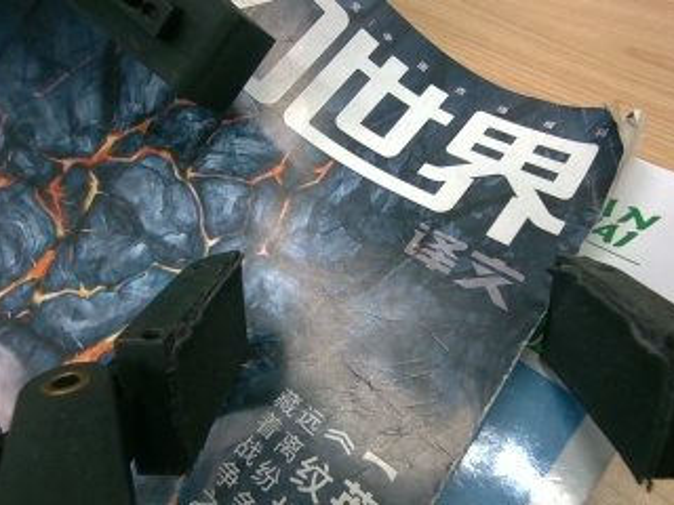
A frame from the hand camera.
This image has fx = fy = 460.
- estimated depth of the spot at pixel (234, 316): 9.3 cm
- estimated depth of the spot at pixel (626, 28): 18.4 cm
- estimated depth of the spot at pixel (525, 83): 17.4 cm
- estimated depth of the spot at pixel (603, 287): 7.9 cm
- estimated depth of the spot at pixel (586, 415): 10.4 cm
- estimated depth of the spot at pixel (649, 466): 6.6 cm
